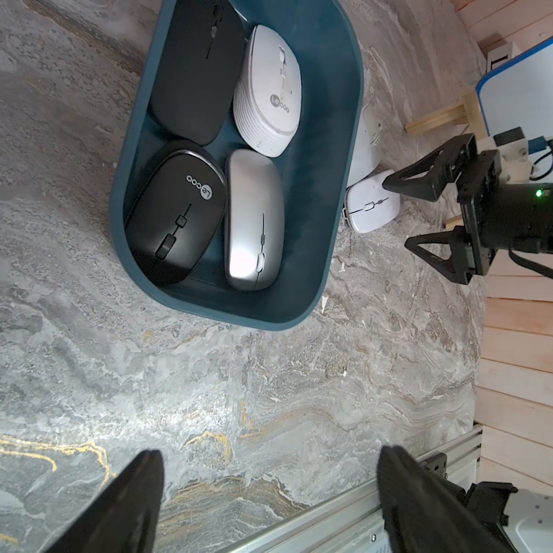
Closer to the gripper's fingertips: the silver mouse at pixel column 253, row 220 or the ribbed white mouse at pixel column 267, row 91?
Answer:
the silver mouse
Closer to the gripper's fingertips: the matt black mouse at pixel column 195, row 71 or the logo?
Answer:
the logo
